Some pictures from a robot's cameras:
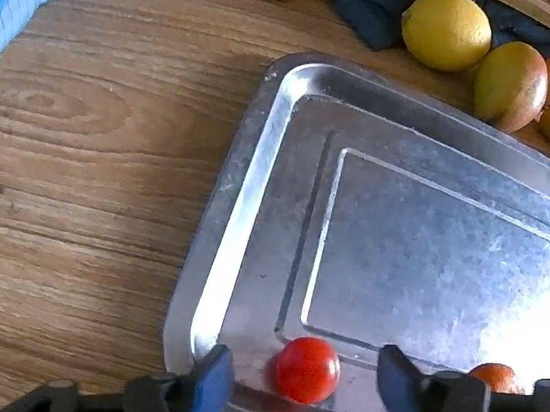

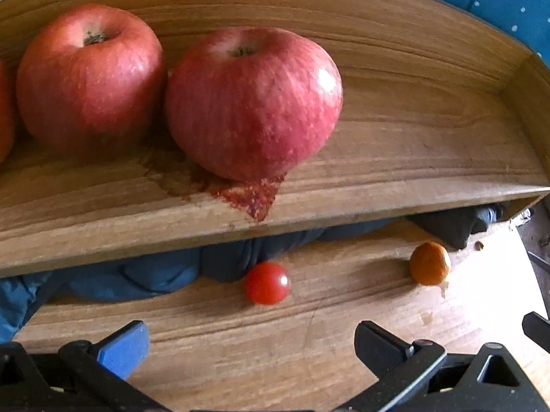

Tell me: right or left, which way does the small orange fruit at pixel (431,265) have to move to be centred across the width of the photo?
left

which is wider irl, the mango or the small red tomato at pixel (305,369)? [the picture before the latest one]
the mango

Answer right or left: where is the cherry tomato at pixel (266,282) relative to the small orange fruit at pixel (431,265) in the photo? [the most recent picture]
left

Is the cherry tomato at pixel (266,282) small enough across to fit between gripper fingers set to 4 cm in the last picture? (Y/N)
Y

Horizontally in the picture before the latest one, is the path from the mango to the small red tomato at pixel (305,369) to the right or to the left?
left

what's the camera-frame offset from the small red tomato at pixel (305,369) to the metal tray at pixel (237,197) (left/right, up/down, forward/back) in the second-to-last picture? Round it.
left 3 cm, up 7 cm and forward 3 cm

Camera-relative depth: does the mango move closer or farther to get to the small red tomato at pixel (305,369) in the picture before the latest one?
closer

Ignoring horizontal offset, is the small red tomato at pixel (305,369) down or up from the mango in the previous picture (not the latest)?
down

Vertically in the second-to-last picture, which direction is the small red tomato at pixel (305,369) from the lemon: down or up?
down

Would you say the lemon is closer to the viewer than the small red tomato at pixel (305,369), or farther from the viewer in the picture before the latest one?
farther

